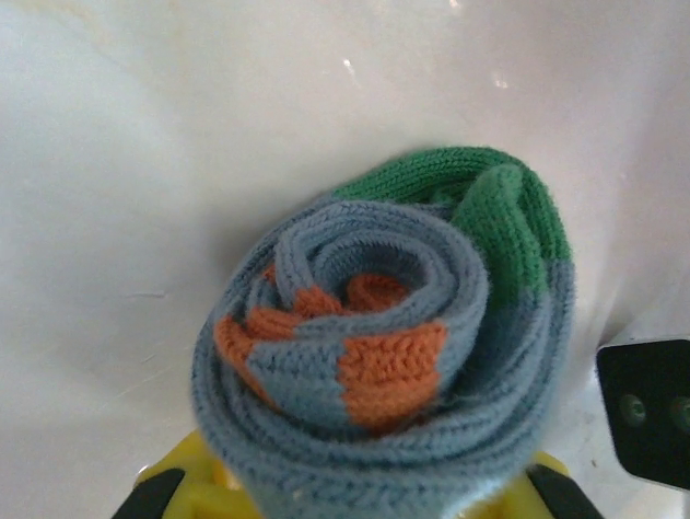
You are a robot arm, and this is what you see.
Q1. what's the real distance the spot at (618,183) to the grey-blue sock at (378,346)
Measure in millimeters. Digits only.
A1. 94

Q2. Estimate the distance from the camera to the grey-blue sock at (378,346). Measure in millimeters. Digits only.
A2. 57

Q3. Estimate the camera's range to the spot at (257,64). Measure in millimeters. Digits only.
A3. 69

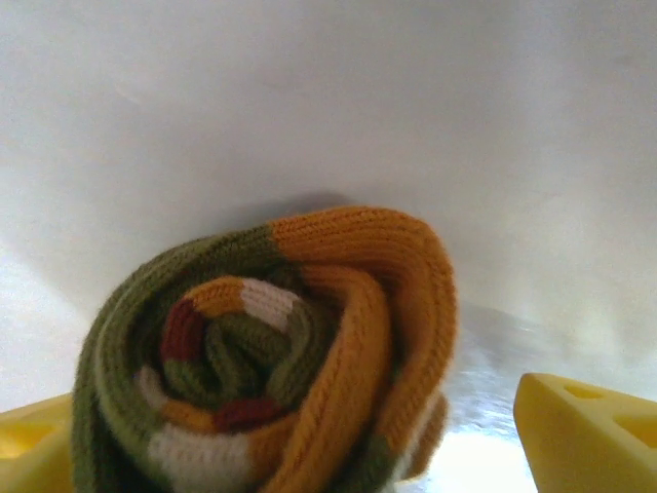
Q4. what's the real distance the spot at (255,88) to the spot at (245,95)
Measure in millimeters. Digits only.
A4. 2

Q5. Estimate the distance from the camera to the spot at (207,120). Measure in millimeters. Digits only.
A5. 74

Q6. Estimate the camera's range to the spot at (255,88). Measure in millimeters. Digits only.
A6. 70

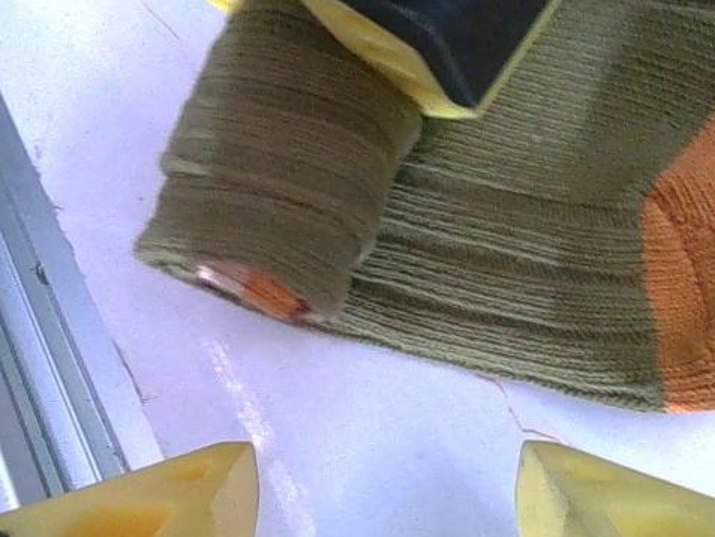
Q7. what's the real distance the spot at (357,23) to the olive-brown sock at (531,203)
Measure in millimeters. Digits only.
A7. 55

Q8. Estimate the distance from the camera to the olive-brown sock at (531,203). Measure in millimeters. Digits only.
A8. 119

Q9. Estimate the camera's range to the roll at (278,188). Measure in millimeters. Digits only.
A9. 103

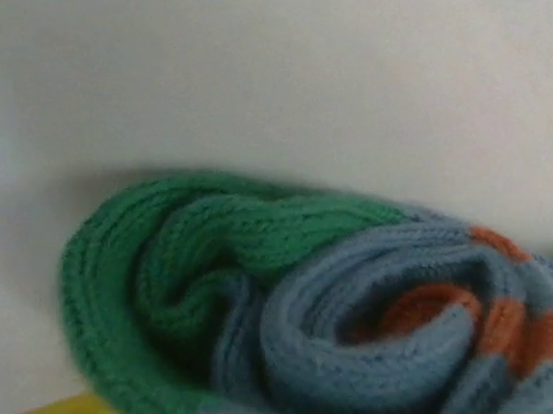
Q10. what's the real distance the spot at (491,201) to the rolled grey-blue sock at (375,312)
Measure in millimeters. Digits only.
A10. 27

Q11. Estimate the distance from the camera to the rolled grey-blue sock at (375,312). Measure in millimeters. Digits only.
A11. 75

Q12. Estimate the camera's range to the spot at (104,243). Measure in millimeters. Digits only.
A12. 74

